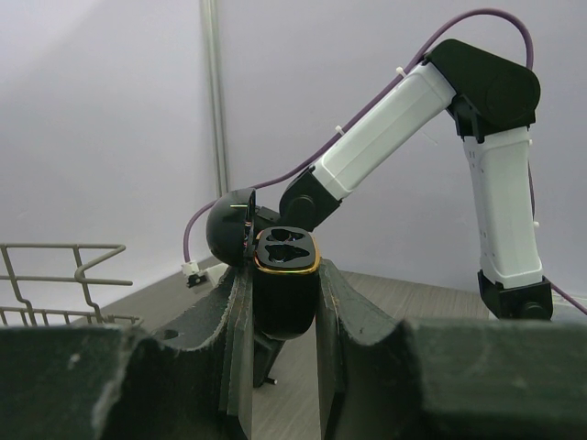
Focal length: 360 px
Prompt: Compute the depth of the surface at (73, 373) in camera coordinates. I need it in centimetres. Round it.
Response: ~3 centimetres

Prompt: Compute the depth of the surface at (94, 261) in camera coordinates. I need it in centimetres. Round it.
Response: ~30 centimetres

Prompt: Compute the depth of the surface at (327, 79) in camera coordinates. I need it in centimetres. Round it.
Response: ~84 centimetres

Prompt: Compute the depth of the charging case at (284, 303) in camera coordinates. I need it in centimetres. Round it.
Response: ~12 centimetres

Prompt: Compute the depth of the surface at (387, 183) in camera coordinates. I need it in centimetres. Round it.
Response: ~82 centimetres

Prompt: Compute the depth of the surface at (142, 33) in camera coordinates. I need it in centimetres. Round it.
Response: ~79 centimetres

